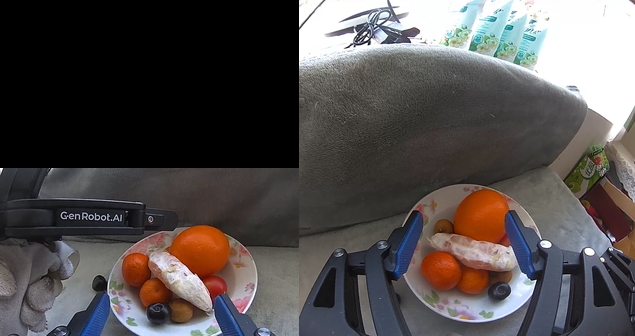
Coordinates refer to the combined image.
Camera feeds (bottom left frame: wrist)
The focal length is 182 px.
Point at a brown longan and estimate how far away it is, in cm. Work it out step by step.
Location: (181, 312)
Edge pixels: (171, 312), (193, 309)
Apparent span = sqrt((193 - 171)**2 + (312 - 309)**2) = 22 px
True span ~ 2.2 cm
Distance = focal length * true span / apparent span = 182 * 2.2 / 22 = 18.2 cm
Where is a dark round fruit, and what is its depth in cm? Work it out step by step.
Location: (158, 312)
Edge pixels: (146, 316), (171, 311)
Apparent span = sqrt((171 - 146)**2 + (316 - 311)**2) = 25 px
True span ~ 2.5 cm
Distance = focal length * true span / apparent span = 182 * 2.5 / 25 = 18.2 cm
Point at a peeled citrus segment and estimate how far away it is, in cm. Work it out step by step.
Location: (178, 282)
Edge pixels: (172, 293), (190, 270)
Apparent span = sqrt((190 - 172)**2 + (293 - 270)**2) = 29 px
True span ~ 2.8 cm
Distance = focal length * true span / apparent span = 182 * 2.8 / 29 = 17.6 cm
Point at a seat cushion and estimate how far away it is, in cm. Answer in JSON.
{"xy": [291, 298], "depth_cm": 17.0}
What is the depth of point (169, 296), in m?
0.19
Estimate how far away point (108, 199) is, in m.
0.27
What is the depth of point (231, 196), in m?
0.22
